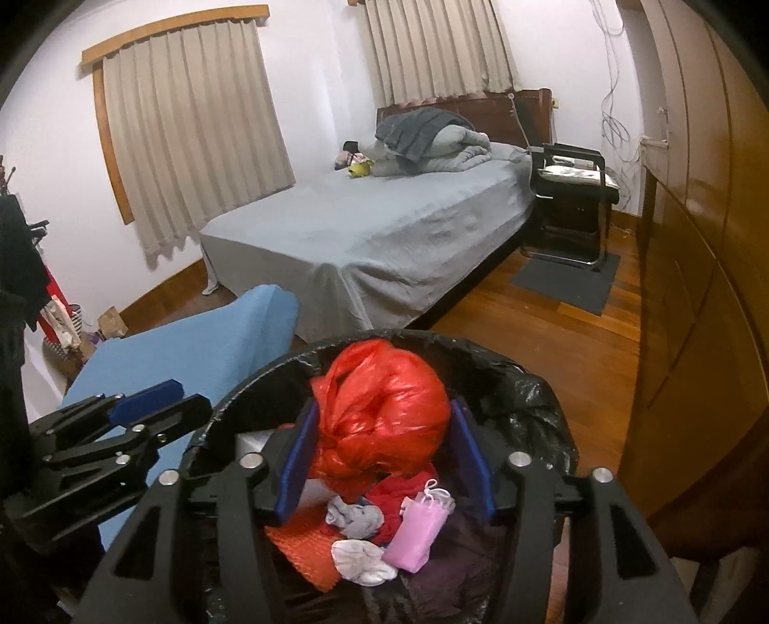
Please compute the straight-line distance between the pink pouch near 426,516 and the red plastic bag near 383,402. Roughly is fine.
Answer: 9 inches.
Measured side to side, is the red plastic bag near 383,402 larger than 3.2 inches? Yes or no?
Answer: No.
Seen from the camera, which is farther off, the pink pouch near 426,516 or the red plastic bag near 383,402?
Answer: The pink pouch.
